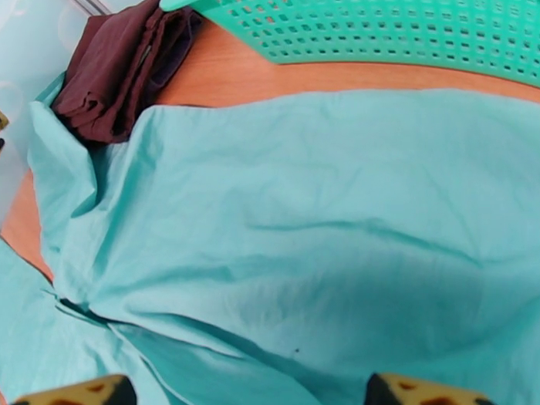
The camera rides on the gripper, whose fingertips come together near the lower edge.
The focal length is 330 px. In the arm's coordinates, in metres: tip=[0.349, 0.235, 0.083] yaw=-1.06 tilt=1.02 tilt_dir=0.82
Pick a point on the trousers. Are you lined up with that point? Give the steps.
Trousers: at (305, 223)
Where the gripper would land, going straight down: (318, 387)
Offset right in the image ≈ -0.002 m
Offset up in the image ≈ 0.089 m
Image right, in the arm's axes = (cos(yaw), sin(yaw)) = (cos(-1.06), sin(-1.06)) = (0.489, -0.872)
Image up, in the arm's axes = (-sin(yaw), cos(yaw)) = (0.872, 0.489)
Move = offset right · image right + offset up · image up = -0.002 · (0.489, -0.872) + 0.089 · (0.872, 0.489) = (0.077, 0.045) m
Goal = tip + move = (0.349, 0.235) + (0.077, 0.045) = (0.426, 0.280) m
Length of the move = √(0.077² + 0.045²) = 0.089 m
Lined up (within 0.02 m)? 0.089 ≥ 0.02, so no
